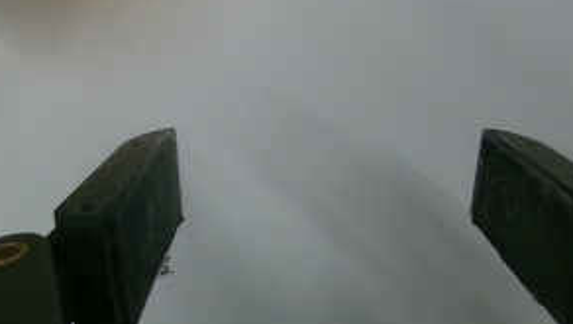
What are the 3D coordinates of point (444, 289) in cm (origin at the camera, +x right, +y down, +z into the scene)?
(4.5, 3.6, 12.4)

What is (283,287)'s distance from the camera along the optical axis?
0.431 feet

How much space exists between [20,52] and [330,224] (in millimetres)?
138

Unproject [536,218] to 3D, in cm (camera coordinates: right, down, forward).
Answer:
(4.5, 1.0, 7.6)

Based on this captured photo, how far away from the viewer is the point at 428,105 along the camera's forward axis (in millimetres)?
136

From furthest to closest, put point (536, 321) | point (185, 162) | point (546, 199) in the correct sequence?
1. point (185, 162)
2. point (536, 321)
3. point (546, 199)

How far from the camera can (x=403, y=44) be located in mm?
141

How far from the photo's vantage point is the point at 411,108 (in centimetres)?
13.6

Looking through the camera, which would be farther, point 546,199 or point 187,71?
point 187,71

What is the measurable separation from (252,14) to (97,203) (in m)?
0.11

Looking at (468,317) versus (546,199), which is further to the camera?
(468,317)

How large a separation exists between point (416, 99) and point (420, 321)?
0.07m

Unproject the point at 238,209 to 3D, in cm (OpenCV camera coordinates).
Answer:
(-1.5, 1.5, 13.9)

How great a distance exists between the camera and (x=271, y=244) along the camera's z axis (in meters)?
0.14

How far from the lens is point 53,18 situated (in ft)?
0.55

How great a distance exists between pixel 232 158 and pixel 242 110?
1.7 cm

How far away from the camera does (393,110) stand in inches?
5.40

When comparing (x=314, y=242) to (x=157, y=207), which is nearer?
(x=157, y=207)

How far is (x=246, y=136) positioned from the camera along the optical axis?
143 mm

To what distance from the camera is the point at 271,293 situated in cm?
13.2

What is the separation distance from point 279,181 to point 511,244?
0.07 m

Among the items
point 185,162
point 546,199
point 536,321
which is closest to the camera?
point 546,199

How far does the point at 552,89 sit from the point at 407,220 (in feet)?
0.20
